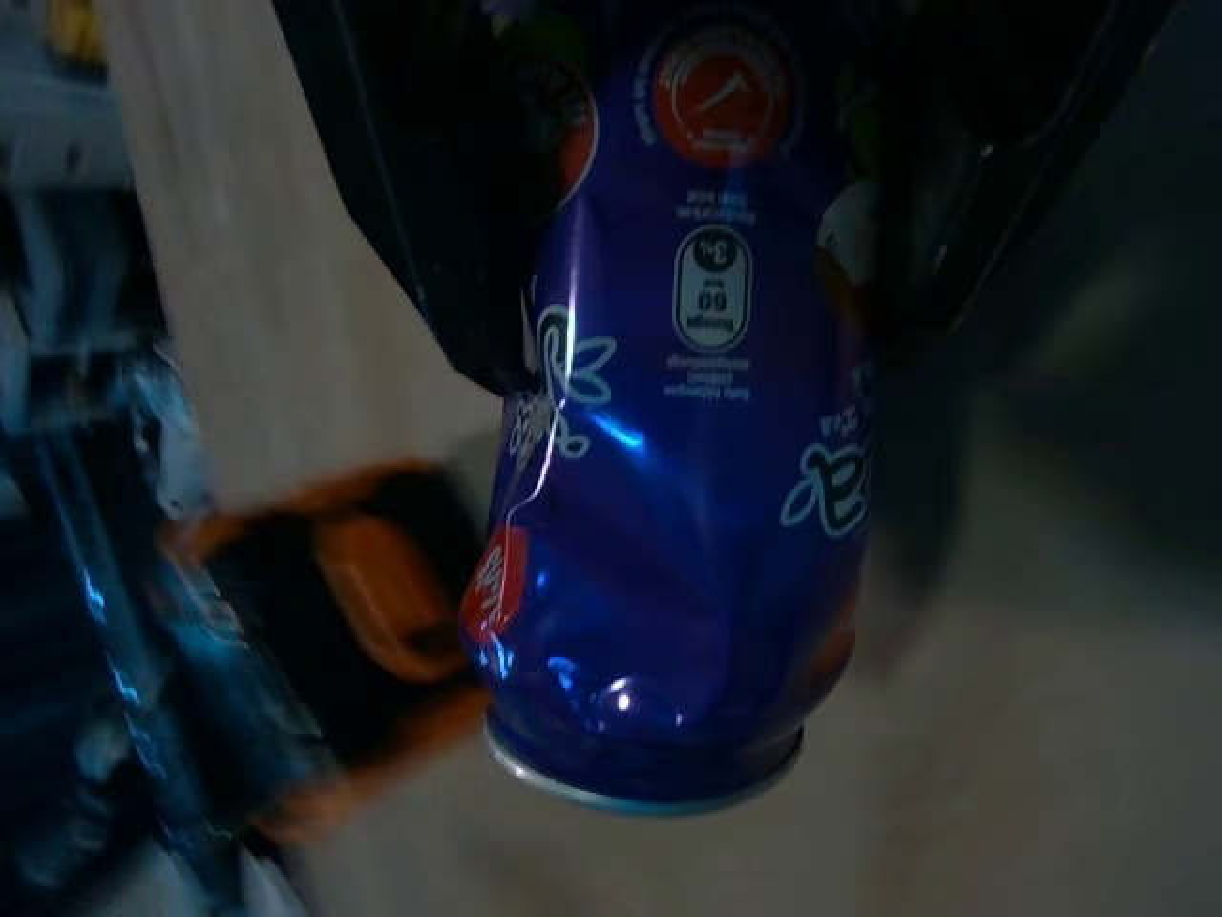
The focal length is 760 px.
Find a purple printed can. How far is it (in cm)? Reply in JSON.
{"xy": [663, 591], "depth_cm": 7.3}
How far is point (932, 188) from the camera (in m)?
0.069
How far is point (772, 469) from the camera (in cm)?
7.3
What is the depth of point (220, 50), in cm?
26.8
